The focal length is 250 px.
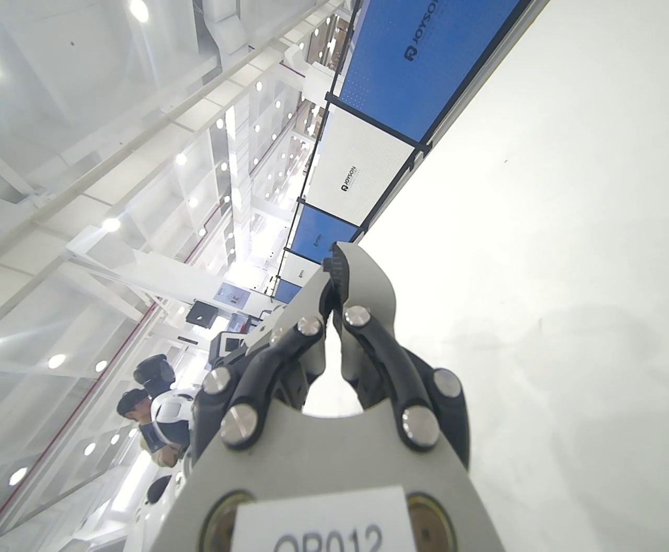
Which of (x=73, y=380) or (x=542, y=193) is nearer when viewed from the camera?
(x=542, y=193)

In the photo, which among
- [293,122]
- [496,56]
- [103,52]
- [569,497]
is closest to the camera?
[569,497]

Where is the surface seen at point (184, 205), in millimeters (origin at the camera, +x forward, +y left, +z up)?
(6659, 4389, 1705)

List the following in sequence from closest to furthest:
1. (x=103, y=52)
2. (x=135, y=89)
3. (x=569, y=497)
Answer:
1. (x=569, y=497)
2. (x=103, y=52)
3. (x=135, y=89)

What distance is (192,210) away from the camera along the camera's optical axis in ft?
22.386

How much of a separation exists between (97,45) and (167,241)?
13.567ft

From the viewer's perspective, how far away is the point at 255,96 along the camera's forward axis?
716.5 cm

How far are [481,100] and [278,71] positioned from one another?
9.681 m

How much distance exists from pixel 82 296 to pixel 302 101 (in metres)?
8.285

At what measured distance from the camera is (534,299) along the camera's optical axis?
16.0cm

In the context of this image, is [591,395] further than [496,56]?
No

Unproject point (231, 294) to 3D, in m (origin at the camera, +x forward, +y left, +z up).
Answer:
(5.322, 2.398, -0.664)

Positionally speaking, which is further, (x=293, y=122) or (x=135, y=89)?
(x=293, y=122)

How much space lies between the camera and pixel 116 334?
607.9 cm

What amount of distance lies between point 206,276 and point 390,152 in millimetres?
4799

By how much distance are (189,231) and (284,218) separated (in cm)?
282.7

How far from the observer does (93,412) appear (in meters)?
5.421

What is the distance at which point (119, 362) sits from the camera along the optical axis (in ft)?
18.746

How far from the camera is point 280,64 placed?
7.582 metres

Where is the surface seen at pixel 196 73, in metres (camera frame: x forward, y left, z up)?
(5.903, 3.603, 4.856)

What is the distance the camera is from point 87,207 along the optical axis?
467.6cm

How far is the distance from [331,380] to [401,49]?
2.294 m

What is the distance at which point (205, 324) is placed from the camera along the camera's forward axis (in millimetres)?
5225
